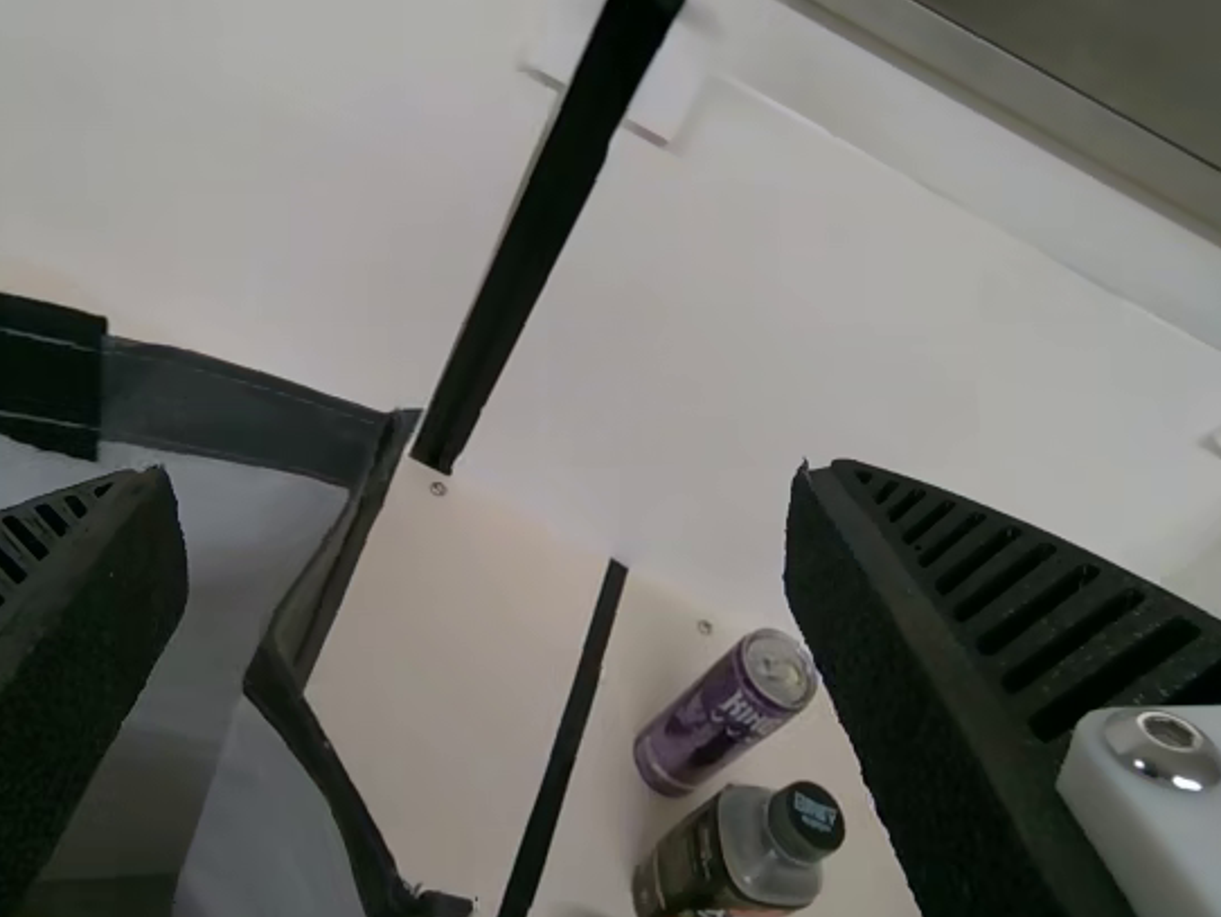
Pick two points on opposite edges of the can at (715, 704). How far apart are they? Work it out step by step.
Actual size ≈ 5.2 cm
Edge pixels: (696, 683), (752, 745)
Apparent size = √((752 − 696)² + (745 − 683)²) = 84 px
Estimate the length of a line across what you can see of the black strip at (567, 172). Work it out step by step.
Actual size ≈ 3.9 cm
Edge pixels: (536, 157), (593, 185)
Apparent size = √((593 − 536)² + (185 − 157)²) = 64 px
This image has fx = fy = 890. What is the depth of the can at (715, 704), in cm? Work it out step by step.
Distance = focal length × actual size / apparent size = 890 × 5.2 / 84 = 55.1 cm
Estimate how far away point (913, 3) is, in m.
0.58
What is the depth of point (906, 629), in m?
0.08
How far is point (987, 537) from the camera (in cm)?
9.1
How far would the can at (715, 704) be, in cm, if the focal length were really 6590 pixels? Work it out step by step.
Distance = focal length × actual size / apparent size = 6590 × 5.2 / 84 = 408.0 cm
